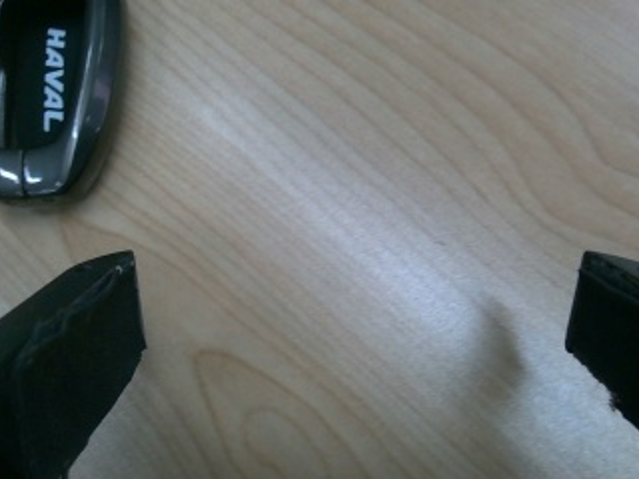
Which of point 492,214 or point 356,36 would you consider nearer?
point 492,214

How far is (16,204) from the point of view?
0.393 ft

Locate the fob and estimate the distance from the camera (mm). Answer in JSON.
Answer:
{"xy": [46, 94], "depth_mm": 130}

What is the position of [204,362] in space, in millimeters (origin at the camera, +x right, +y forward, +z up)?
(-30, 113, -32)

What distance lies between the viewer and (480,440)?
10.7 cm

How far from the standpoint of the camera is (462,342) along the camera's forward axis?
0.114m

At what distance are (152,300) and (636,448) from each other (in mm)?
128

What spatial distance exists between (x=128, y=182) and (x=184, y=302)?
0.136ft

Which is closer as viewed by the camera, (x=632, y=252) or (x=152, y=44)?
(x=632, y=252)

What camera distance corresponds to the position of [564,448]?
106mm

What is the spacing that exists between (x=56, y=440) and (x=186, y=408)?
0.170 feet

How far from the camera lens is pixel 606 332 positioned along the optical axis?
0.254 feet

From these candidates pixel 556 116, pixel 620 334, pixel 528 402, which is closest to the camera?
pixel 620 334

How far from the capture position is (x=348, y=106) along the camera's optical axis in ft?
0.449

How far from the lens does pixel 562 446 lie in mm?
106

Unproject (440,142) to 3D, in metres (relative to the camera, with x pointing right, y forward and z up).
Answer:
(0.037, 0.132, 0.030)

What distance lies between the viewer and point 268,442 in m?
0.107

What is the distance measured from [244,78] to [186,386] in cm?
9.5
